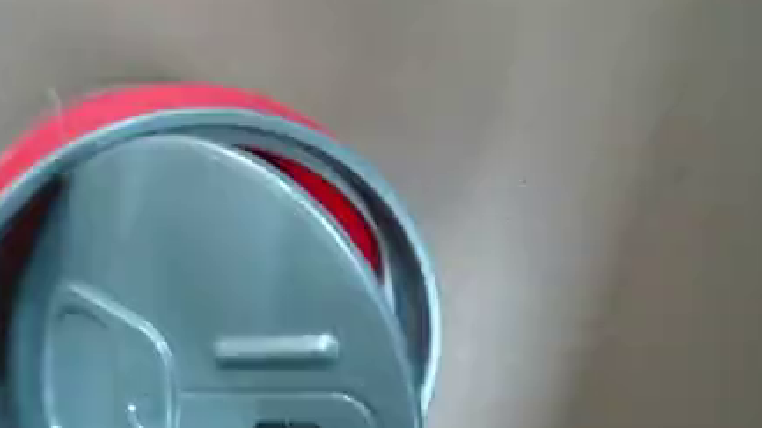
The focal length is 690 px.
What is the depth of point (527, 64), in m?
0.471
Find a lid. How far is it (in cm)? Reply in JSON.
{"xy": [199, 303], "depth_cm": 18.4}
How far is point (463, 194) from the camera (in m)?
0.471
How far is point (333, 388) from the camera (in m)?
0.184
